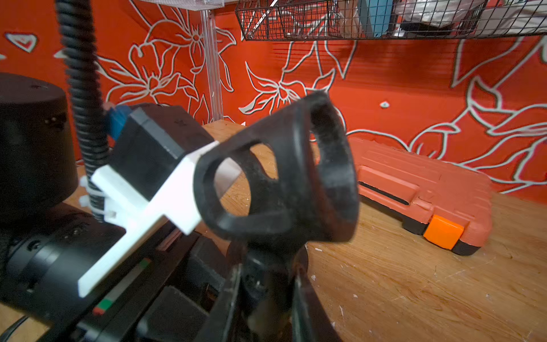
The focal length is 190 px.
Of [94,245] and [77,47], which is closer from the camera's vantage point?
[77,47]

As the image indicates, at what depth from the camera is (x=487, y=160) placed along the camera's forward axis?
16.87 inches

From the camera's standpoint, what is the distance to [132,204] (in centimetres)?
7.9

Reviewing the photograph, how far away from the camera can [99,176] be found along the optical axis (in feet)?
0.257

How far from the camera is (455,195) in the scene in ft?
0.997

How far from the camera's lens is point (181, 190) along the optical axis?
2.96 inches

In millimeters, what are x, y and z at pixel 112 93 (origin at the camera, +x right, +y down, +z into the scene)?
(-441, -194, 545)

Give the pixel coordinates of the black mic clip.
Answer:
(295, 189)

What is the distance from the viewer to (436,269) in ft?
0.855

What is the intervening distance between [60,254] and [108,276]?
0.037m

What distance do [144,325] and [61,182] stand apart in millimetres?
91

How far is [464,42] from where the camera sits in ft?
1.270

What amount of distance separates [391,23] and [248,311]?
1.508 ft

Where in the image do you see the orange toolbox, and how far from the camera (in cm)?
(420, 189), 31.3 cm

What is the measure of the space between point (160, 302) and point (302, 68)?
62.6 cm

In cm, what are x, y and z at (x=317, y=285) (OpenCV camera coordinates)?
(6.3, 14.0, 24.1)

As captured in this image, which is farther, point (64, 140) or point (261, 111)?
point (261, 111)

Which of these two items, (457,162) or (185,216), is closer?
(185,216)

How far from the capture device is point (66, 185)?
0.115 metres
